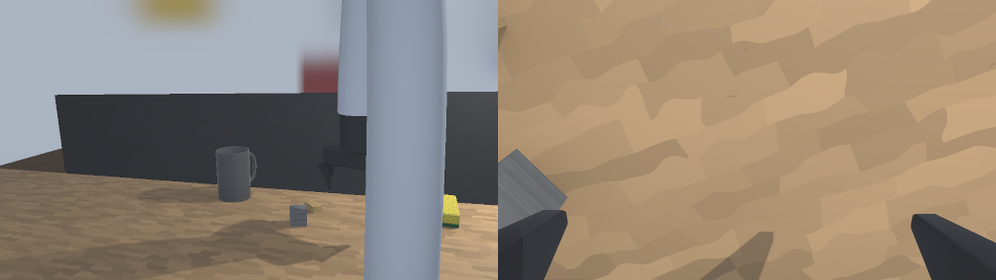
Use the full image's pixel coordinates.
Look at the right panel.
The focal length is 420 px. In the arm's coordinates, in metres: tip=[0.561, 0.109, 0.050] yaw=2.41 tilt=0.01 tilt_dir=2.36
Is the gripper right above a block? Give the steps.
Block: pixel (523, 190)
Where the gripper would land: (738, 126)
Gap right in the image ≈ -0.091 m
Gap up in the image ≈ -0.024 m
Image right, in the arm's axes = (cos(yaw), sin(yaw)) = (cos(2.41), sin(2.41)) = (-0.744, 0.668)
Image up, in the arm's axes = (-sin(yaw), cos(yaw)) = (-0.668, -0.744)
Move = gap right * image right + gap up * image up = -0.091 * (-0.744, 0.668) + (-0.024) * (-0.668, -0.744) = (0.084, -0.043) m
Target = tip + move = (0.561, 0.109) + (0.084, -0.043) = (0.645, 0.066) m
Length of the move = sqrt(0.084^2 + (-0.043)^2) = 0.094 m
Lined up (within 0.02 m)? 0.094 >= 0.02, so no
